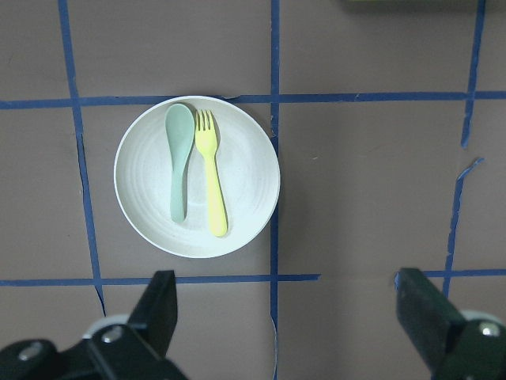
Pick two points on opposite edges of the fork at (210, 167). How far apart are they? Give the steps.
Physical span ≈ 15.7 cm
Opposite edges: (204, 110), (218, 237)
Span in pixels = √((218 - 204)² + (237 - 110)²) = 128 px
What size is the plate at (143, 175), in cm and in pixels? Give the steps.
Physical span ≈ 19.6 cm
Opposite edges: (114, 177), (280, 177)
Span in pixels = 280 - 114 = 166 px
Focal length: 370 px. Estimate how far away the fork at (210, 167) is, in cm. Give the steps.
Depth = focal length · physical span / span in pixels = 370 · 15.7 / 128 = 45.4 cm
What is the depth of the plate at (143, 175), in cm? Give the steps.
Depth = focal length · physical span / span in pixels = 370 · 19.6 / 166 = 43.7 cm
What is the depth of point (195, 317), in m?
0.516
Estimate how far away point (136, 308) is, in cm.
11.5
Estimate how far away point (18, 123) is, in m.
0.443
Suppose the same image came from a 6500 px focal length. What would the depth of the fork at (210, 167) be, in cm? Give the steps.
Depth = focal length · physical span / span in pixels = 6500 · 15.7 / 128 = 797.3 cm
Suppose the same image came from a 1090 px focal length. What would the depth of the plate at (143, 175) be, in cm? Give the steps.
Depth = focal length · physical span / span in pixels = 1090 · 19.6 / 166 = 128.7 cm
